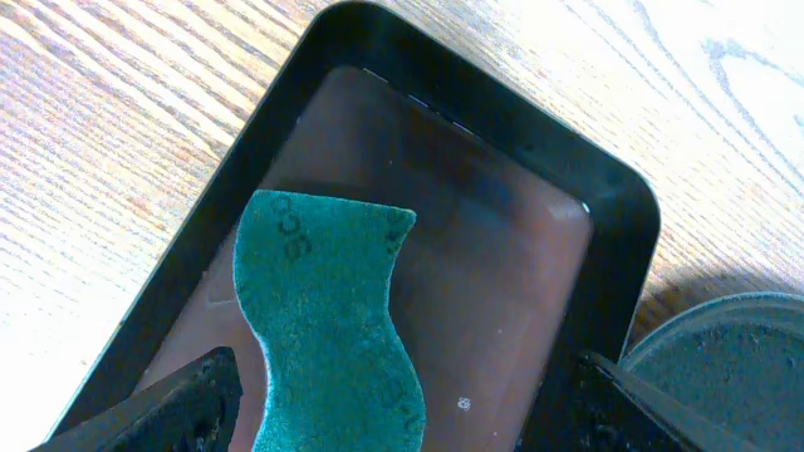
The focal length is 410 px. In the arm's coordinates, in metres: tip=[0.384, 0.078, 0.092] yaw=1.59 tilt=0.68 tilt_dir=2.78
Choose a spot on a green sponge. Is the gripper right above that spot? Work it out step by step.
Green sponge: at (329, 313)
Going straight down, the gripper lands at: (349, 339)
Error right in the picture ~ -0.009 m
Error up in the picture ~ 0.010 m
Picture right, in the arm's axes = (cos(yaw), sin(yaw)) = (cos(1.59), sin(1.59)) = (-0.019, 1.000)
Picture up, in the arm's axes = (-sin(yaw), cos(yaw)) = (-1.000, -0.019)
Move = error right * picture right + error up * picture up = -0.009 * (-0.019, 1.000) + 0.010 * (-1.000, -0.019) = (-0.010, -0.009) m
Target = tip + move = (0.384, 0.078) + (-0.010, -0.009) = (0.374, 0.069) m
Distance to move = sqrt((-0.010)**2 + (-0.009)**2) = 0.013 m
Lined up (within 0.02 m)? 0.013 < 0.02, so yes
